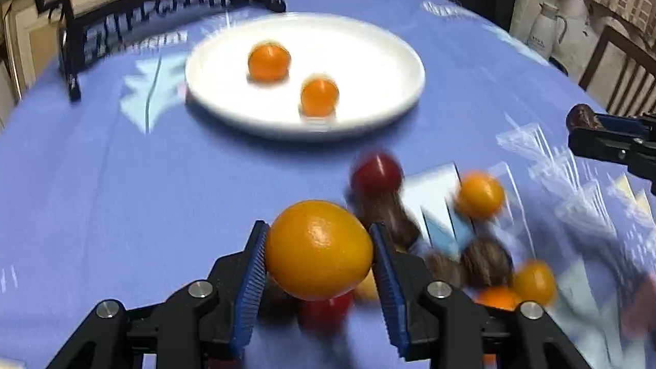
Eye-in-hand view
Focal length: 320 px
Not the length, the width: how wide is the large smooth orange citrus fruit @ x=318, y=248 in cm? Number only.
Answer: 3.7
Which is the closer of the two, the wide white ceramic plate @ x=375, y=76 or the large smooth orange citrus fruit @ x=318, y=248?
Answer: large smooth orange citrus fruit
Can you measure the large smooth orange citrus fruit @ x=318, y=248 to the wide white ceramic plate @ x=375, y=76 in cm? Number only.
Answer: 29.3
